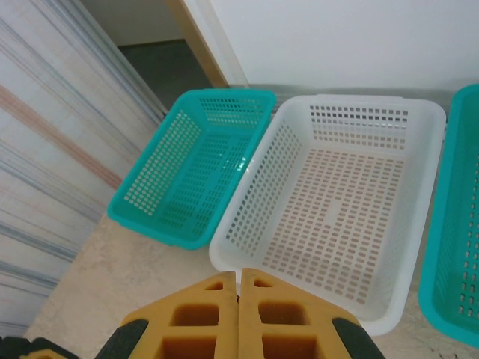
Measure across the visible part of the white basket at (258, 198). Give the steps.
True size ≈ 26.5 cm
Opposite edges: (242, 177), (423, 224)
Size in the image = √((423 − 242)² + (224 − 177)²) = 187 px
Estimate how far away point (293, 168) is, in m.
0.578
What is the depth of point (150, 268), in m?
0.606
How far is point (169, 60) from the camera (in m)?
2.835
